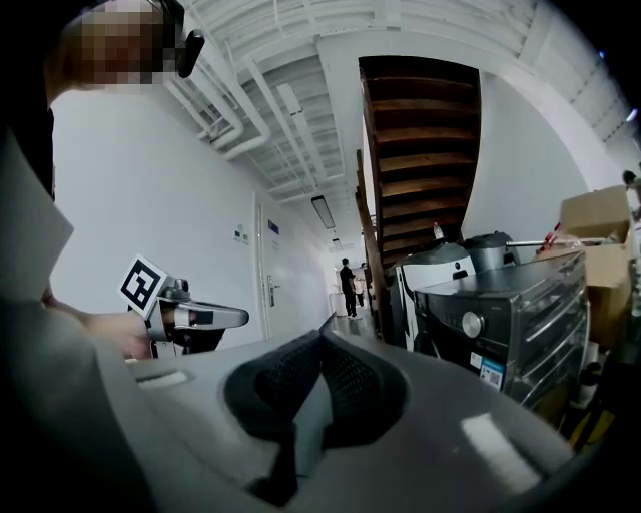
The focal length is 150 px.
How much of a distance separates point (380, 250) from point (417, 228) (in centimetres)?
60.2

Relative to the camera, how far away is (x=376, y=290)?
6.863 ft

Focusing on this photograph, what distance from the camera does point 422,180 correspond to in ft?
4.66

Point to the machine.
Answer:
(501, 322)

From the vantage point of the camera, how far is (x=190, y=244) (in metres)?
0.83

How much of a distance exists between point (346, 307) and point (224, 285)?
3.63 meters

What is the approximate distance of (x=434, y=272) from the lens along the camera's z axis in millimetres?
851

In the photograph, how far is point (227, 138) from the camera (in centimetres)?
100.3

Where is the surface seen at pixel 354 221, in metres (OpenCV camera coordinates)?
(0.915, -0.936, 3.923)

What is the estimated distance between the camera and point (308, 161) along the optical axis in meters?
1.86

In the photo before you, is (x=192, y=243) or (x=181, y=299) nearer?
(x=181, y=299)

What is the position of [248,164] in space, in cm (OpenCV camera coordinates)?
(-86.5, -112.6, 158.1)

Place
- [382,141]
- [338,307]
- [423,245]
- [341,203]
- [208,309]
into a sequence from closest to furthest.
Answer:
[208,309]
[382,141]
[423,245]
[341,203]
[338,307]

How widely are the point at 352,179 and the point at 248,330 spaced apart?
2290mm

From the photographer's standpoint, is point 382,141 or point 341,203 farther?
point 341,203

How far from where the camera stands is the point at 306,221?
11.471ft

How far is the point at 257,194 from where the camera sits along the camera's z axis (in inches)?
67.84

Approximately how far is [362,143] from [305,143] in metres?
0.63
